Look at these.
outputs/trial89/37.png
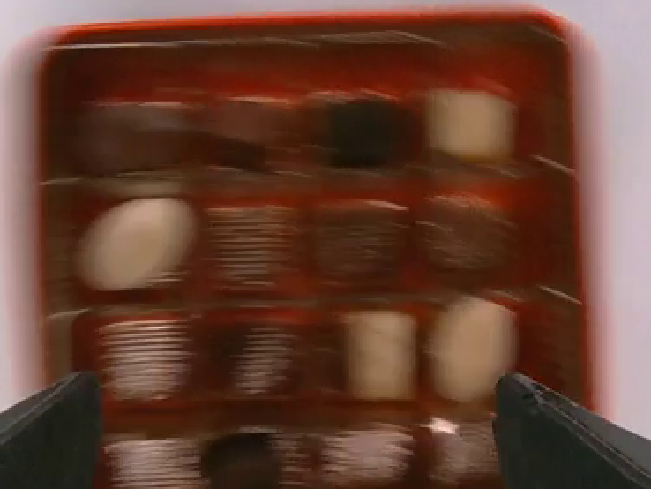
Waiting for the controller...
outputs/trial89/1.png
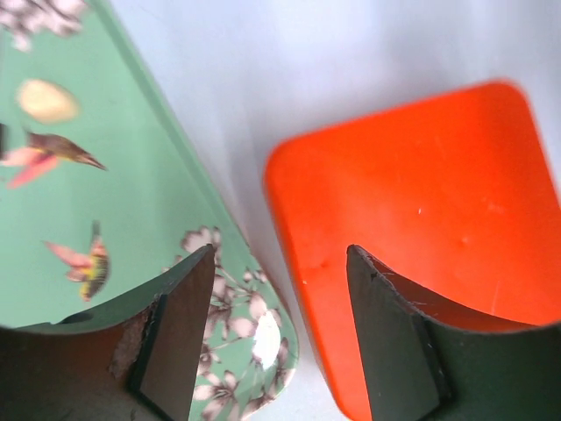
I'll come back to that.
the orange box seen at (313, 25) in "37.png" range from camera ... 22.8 centimetres.
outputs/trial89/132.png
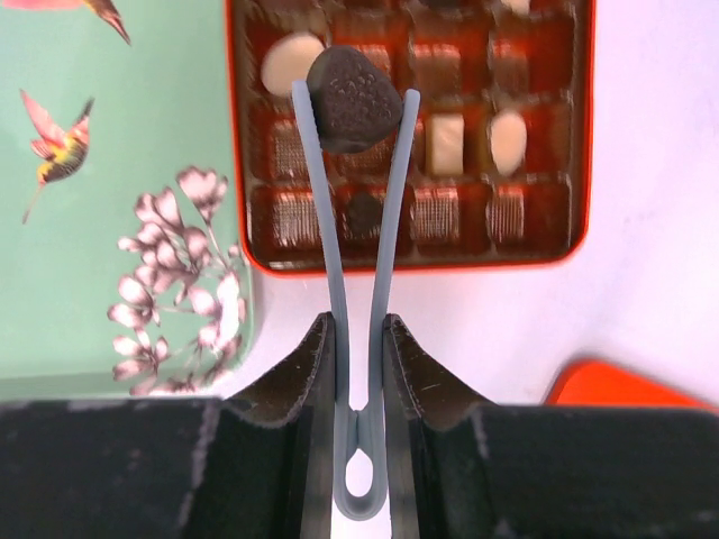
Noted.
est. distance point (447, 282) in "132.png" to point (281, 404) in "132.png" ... 22.5 centimetres.
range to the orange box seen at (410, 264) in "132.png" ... 23.0 centimetres.
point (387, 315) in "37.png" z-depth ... 23.5 centimetres.
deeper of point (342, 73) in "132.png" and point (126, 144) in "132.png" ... Point (126, 144) in "132.png".
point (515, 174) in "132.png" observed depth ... 26.4 centimetres.
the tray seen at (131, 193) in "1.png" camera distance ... 25.4 centimetres.
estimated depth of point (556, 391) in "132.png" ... 30.2 centimetres.
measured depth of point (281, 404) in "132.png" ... 7.5 centimetres.
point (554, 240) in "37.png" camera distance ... 23.4 centimetres.
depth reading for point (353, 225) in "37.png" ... 23.7 centimetres.
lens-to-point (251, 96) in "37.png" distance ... 23.9 centimetres.
